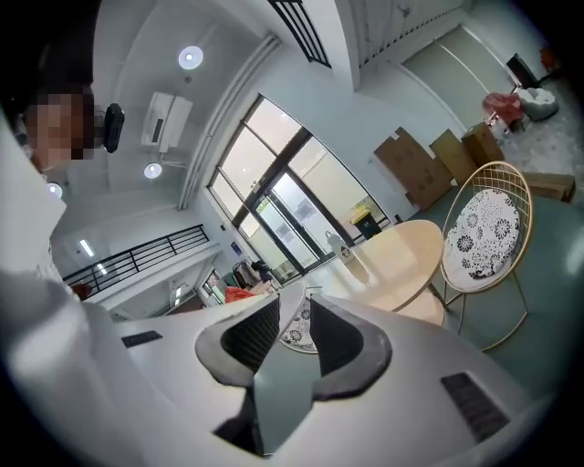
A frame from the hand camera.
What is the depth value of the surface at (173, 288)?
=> 13.3 ft
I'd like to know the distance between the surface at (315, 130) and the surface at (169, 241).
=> 16.3 ft
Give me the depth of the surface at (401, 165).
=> 5.5 ft
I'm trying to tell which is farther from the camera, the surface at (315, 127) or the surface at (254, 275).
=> The surface at (254, 275)
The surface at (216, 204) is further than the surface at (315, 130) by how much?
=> 6.3 ft
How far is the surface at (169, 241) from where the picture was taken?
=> 11.4 ft
